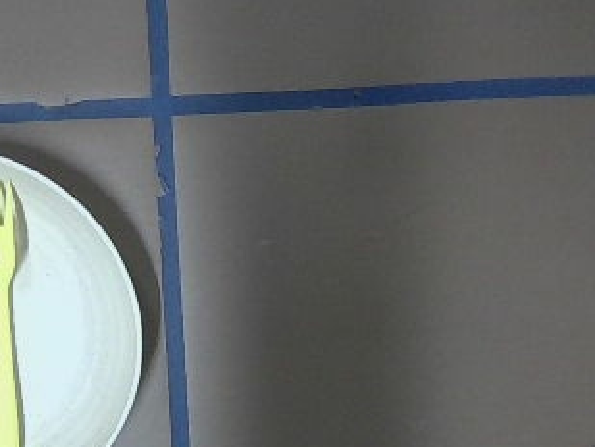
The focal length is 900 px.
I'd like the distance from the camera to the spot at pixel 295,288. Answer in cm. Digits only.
48.5
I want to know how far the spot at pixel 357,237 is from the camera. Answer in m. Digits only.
0.483
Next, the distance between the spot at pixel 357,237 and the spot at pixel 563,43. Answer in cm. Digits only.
14.5
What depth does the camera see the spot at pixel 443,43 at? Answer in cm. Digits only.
47.2
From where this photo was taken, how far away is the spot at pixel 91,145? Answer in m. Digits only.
0.467
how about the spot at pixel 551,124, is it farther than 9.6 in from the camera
Yes.
